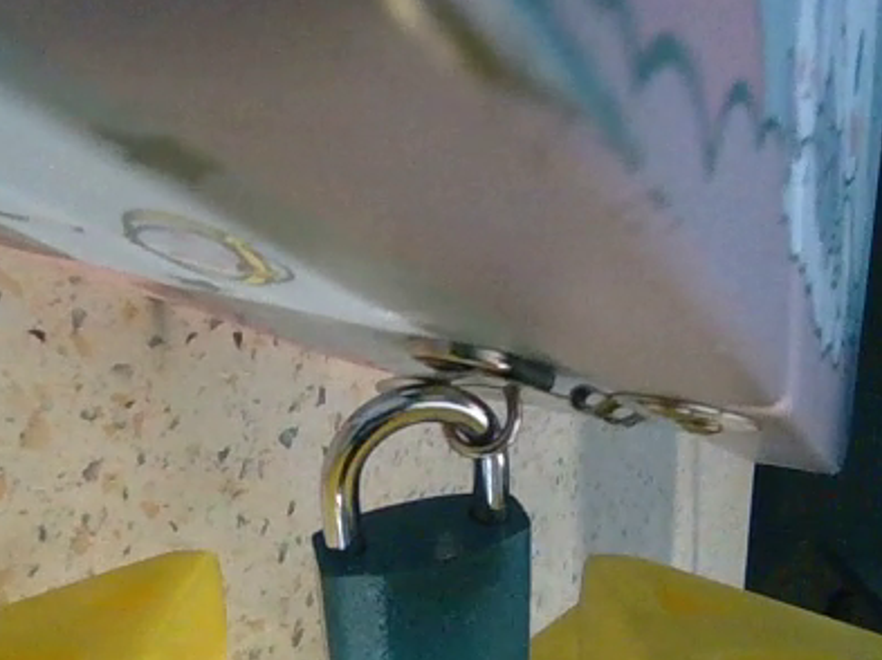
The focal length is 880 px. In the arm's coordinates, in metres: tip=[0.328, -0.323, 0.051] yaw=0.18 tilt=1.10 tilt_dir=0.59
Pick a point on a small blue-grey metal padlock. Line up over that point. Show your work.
Small blue-grey metal padlock: pixel (425, 605)
Spot straight below the gripper: (400, 598)
Error right in the image: about 0.003 m
Error up in the image: about -0.002 m
Image right, in the arm's axes = (cos(yaw), sin(yaw)) = (cos(0.18), sin(0.18)) = (0.984, 0.179)
Image up, in the arm's axes = (-sin(yaw), cos(yaw)) = (-0.179, 0.984)
Move = error right * image right + error up * image up = 0.003 * (0.984, 0.179) + (-0.002) * (-0.179, 0.984) = (0.003, -0.001) m
New position = tip + move = (0.328, -0.323) + (0.003, -0.001) = (0.331, -0.324) m
Length of the move = sqrt(0.003^2 + (-0.001)^2) = 0.003 m
Already lined up (within 0.02 m)? 0.003 < 0.02, so yes
